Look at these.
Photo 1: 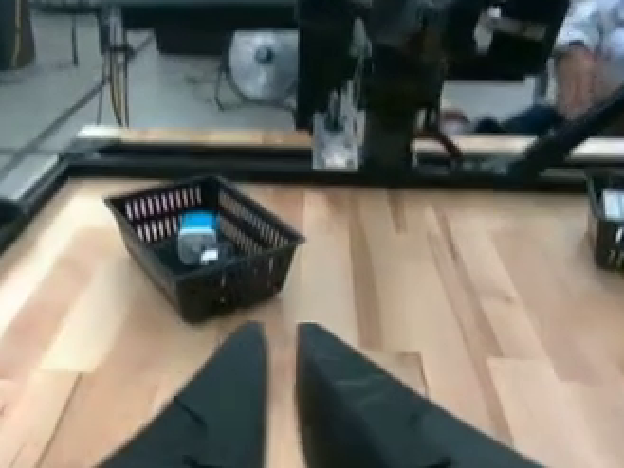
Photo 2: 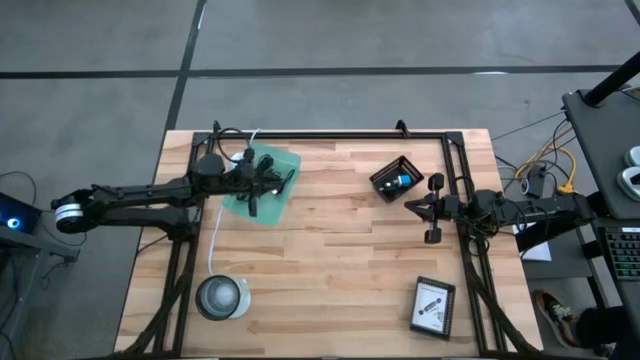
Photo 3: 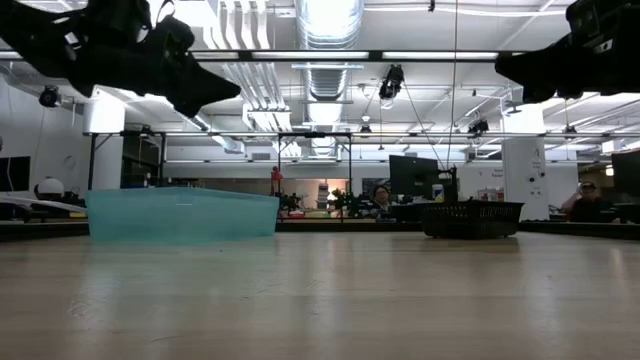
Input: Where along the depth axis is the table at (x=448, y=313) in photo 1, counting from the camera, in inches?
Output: 20.0 inches
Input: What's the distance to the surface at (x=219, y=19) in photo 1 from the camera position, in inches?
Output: 41.0 inches
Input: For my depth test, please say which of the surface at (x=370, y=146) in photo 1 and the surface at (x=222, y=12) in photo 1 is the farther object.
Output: The surface at (x=222, y=12) in photo 1
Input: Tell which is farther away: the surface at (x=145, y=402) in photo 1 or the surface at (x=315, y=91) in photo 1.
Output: The surface at (x=315, y=91) in photo 1
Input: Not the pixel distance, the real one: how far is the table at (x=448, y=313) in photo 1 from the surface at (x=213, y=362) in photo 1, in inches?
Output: 17.4 inches
